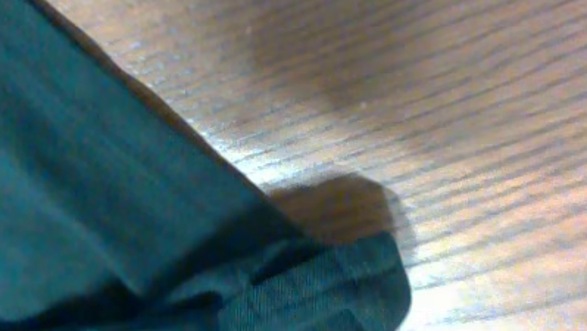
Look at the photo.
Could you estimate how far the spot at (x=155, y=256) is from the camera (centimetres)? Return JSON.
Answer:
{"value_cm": 15.3}
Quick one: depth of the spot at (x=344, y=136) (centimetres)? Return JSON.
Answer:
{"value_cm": 14.7}
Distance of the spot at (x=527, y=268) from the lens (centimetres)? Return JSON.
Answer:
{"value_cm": 15.4}
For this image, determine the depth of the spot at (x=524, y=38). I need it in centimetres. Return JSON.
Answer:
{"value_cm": 14.0}
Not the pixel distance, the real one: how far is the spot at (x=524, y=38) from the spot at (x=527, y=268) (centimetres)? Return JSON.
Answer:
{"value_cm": 7.0}
